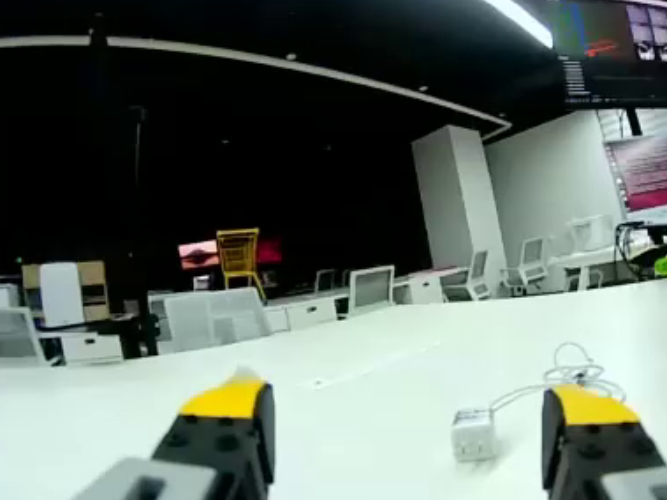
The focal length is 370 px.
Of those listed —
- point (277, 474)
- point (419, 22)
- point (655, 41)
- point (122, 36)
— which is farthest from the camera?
point (419, 22)

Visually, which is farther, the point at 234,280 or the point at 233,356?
the point at 234,280

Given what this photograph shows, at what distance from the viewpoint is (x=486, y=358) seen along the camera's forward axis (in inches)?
20.56

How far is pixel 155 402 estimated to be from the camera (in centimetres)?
53.3

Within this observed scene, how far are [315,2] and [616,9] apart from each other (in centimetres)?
217.2

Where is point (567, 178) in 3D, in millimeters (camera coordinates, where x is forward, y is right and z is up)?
(3919, 2913, 860)

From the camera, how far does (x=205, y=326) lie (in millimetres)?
1520

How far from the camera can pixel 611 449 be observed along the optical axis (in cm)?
5.8

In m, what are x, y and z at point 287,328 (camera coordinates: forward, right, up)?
(2.532, -0.326, -0.542)

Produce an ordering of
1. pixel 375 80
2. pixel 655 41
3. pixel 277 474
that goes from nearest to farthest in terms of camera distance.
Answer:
pixel 277 474 → pixel 655 41 → pixel 375 80

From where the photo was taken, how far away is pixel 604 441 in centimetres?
6.2

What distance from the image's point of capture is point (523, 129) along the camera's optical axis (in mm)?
4435

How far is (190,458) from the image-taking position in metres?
0.073

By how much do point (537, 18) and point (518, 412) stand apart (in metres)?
2.944

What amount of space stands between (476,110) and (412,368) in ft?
13.472

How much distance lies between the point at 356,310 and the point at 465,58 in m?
2.635

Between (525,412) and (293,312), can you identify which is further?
(293,312)

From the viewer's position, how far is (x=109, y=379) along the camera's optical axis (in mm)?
694

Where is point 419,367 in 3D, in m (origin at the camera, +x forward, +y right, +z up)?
(0.562, 0.132, -0.189)

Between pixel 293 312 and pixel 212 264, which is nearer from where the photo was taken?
pixel 293 312

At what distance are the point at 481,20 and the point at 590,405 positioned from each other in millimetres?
3438

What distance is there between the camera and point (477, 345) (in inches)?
23.65

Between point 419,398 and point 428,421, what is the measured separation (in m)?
0.074
